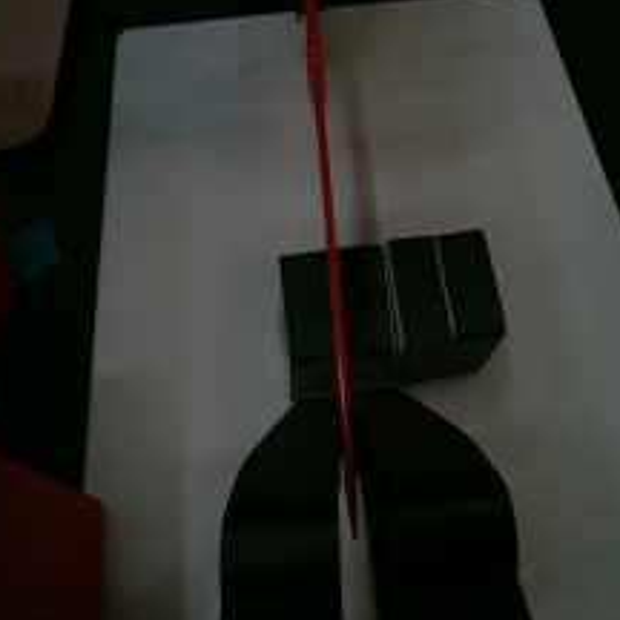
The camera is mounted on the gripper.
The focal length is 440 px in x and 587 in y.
1. Find the depth of point [589, 179]. (Unit: meters) Reply in plain English.
From the viewpoint of this photo, point [589, 179] is 0.214m away.
2. does point [153, 578] exceed 0.1m in distance from the camera
Yes
3. What's the range from the camera to point [314, 417]? (Unit: meters) Reply in plain English.
The estimated depth of point [314, 417] from the camera is 0.101m.
4. distance from camera to point [291, 33]? (Unit: meters) Reply in plain English.
From the lens, point [291, 33] is about 0.262m away.
5. Checking: how far is point [299, 150] from my camera right now? (Unit: meters) Reply in plain English.
The camera sees point [299, 150] at a depth of 0.231m.
